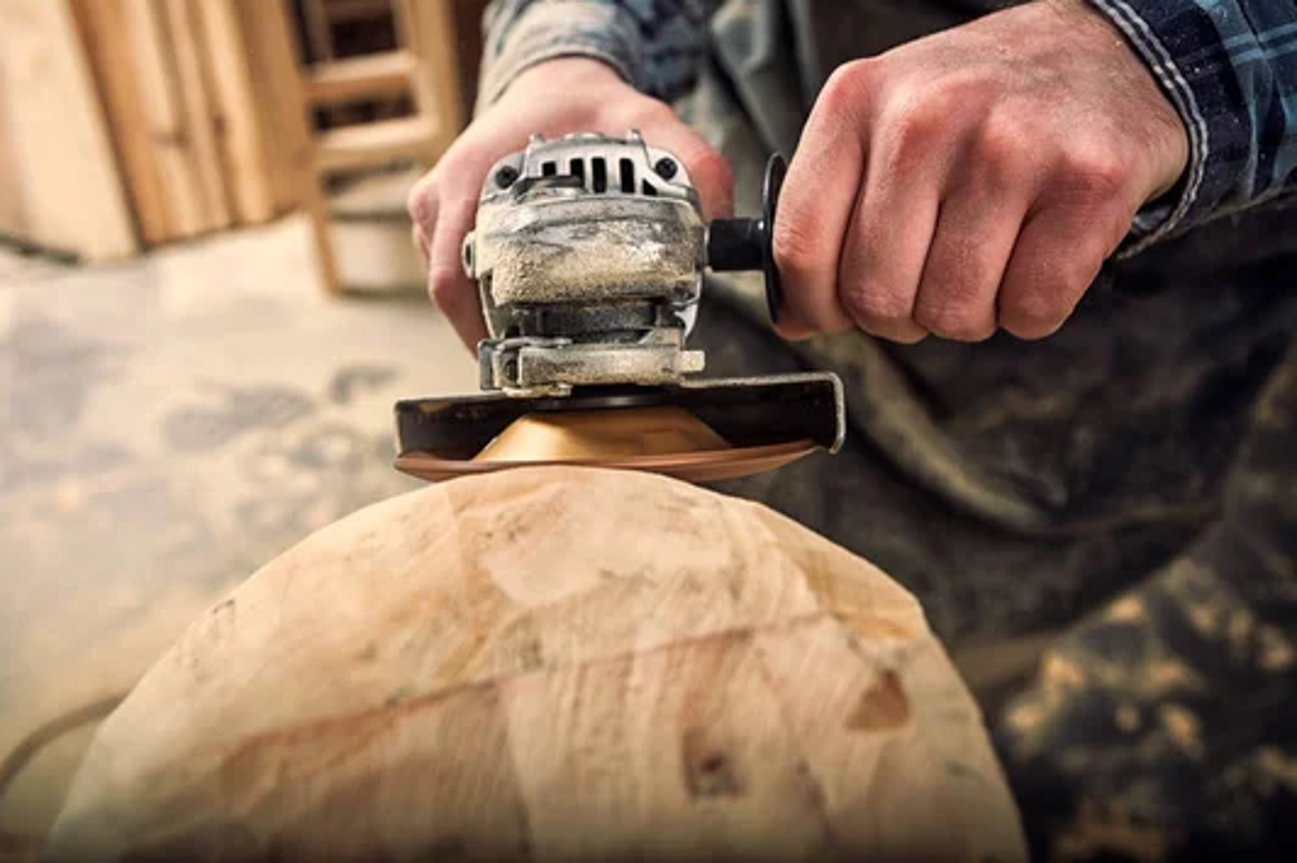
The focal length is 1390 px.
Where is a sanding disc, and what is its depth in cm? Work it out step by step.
Location: (615, 447)
Edges: (401, 457), (810, 447)
Apparent span = √((810 − 401)² + (457 − 447)²) = 409 px
Real span ≈ 12.5 cm
Distance from the camera = focal length × real span / apparent span = 1390 × 12.5 / 409 = 42.5 cm
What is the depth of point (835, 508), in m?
0.681
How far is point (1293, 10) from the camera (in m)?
0.476
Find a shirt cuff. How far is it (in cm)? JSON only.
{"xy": [1159, 57], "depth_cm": 46.1}
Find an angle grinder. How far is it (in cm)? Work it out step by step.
Location: (610, 327)
Edges: (464, 254), (839, 435)
Apparent span = √((839 − 464)² + (435 − 254)²) = 416 px
Real span ≈ 12.9 cm
Distance from the camera = focal length × real span / apparent span = 1390 × 12.9 / 416 = 43.1 cm
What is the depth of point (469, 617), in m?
0.351
